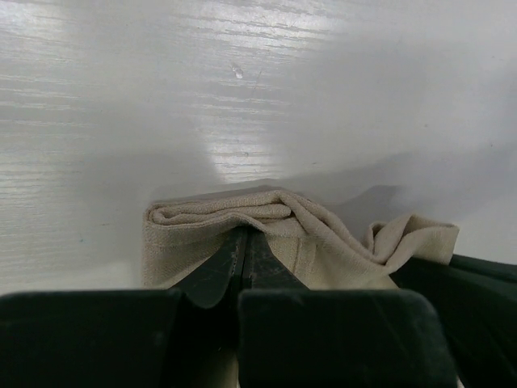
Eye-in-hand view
**Question:** What is the separation between the fingertips and the soft beige woven napkin at (308, 238)?
**Answer:** 3.2 centimeters

